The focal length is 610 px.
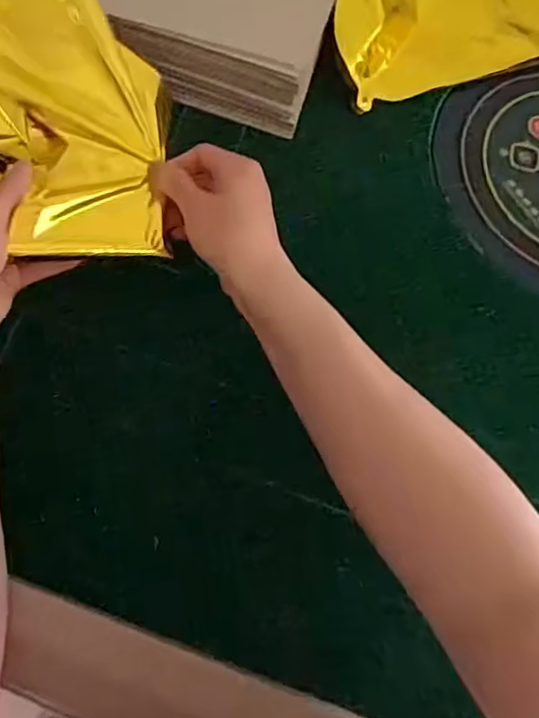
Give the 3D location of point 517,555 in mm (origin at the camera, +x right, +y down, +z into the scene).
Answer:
(117, 92, 346)

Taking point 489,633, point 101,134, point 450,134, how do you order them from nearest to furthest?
point 489,633 < point 101,134 < point 450,134

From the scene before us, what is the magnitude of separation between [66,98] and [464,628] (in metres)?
0.380

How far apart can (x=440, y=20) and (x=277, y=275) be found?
32.9 cm

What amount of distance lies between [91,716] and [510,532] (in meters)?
0.256

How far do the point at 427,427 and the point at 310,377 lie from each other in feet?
0.221

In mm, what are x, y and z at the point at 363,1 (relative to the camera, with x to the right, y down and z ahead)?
(75, -292, 475)

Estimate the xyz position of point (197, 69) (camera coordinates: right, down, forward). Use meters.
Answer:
(-0.054, -0.216, 0.423)

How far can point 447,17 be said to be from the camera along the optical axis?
0.527 metres

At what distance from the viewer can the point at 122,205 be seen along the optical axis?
0.392 meters

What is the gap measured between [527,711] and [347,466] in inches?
5.07

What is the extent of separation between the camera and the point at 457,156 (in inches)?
20.21

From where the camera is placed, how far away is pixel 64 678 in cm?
37.3

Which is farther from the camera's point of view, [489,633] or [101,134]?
[101,134]

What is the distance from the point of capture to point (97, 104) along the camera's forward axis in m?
0.378

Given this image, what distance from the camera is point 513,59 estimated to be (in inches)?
20.93

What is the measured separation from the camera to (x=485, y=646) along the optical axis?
1.133ft

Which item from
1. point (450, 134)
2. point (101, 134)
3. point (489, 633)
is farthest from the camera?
point (450, 134)

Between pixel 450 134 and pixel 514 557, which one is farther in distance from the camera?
pixel 450 134

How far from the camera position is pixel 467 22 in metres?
0.531

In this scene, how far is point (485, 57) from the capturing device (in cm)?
52.5

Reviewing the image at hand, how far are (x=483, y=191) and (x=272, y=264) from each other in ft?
0.782
